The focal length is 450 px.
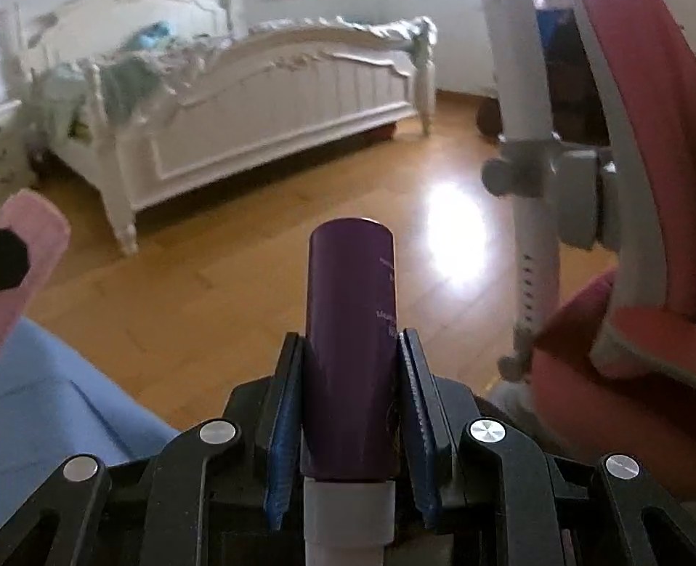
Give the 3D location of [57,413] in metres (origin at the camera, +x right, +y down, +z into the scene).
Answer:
(-0.168, 0.080, 0.215)

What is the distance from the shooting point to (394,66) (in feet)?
7.205

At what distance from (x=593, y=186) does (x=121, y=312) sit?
1.277 meters

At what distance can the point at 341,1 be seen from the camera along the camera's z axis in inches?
133.31

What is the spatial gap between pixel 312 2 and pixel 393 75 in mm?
1873

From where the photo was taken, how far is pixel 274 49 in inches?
64.50

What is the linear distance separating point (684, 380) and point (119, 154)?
5.148 feet

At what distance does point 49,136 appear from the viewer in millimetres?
2238

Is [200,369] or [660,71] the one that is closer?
[660,71]

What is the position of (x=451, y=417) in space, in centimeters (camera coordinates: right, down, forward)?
(2.2, 2.8, 9.0)

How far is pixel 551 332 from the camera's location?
472mm

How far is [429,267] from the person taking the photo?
1358 mm

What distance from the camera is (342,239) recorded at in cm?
12.0

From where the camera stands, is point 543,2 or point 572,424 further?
point 543,2

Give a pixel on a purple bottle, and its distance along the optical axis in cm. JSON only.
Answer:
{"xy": [352, 352], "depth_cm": 10.9}

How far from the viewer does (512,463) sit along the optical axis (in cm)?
7.3

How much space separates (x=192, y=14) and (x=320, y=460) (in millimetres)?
3921

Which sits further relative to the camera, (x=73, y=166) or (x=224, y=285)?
(x=73, y=166)
